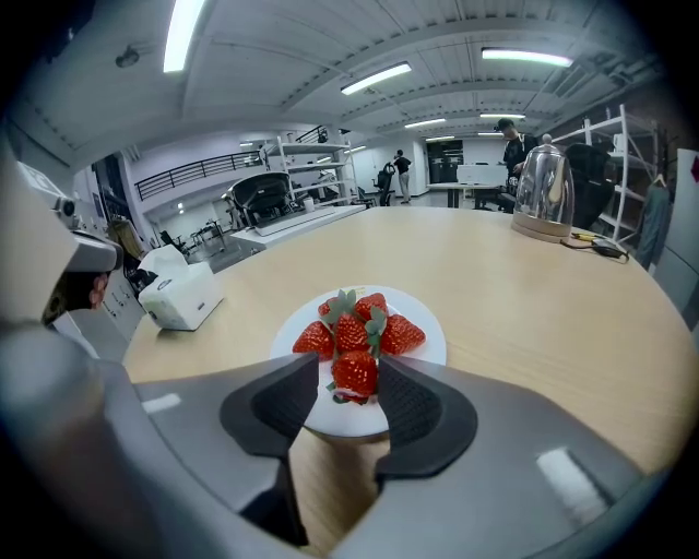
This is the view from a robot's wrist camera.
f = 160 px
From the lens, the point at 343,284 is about 23.8 centimeters away.
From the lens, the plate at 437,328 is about 12.3 centimeters away.
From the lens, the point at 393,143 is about 470.9 centimeters away.
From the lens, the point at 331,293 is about 19.6 centimeters away.
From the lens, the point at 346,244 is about 38.7 centimeters away.
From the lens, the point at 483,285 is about 17.4 centimeters away.
